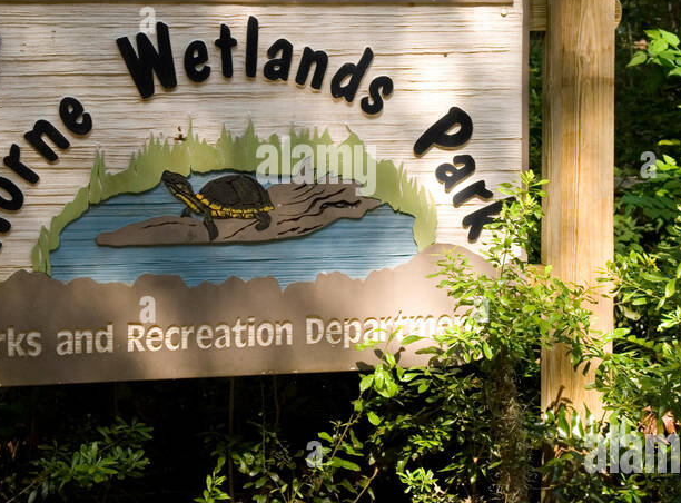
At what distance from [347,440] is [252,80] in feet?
5.23

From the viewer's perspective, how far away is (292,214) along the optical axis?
4.25 meters

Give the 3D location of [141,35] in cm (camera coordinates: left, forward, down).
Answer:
(62, 410, -67)

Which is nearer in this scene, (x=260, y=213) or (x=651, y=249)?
(x=260, y=213)

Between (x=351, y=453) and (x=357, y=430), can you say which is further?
(x=357, y=430)

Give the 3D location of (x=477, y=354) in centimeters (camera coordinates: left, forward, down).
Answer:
(-44, 430, 33)

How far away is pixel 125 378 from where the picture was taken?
13.7 feet

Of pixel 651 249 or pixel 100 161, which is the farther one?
pixel 651 249

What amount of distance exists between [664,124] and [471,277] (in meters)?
2.50

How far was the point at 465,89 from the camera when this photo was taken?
441 cm

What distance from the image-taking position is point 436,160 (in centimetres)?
440

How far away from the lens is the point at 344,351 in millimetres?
4346

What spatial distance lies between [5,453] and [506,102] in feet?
7.65

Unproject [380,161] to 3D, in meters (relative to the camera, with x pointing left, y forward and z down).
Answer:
(-0.13, 4.34, -0.29)

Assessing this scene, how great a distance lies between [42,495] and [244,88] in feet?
5.47

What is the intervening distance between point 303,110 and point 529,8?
2.81 ft

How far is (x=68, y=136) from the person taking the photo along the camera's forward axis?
408 centimetres

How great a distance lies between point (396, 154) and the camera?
4.36 metres

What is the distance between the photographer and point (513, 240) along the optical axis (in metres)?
4.38

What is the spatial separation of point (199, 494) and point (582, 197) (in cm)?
178

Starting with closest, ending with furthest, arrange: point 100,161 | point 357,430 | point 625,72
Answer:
point 100,161, point 357,430, point 625,72

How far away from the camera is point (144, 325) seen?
4.14 meters

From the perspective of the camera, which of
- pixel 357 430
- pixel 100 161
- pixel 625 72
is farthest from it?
pixel 625 72
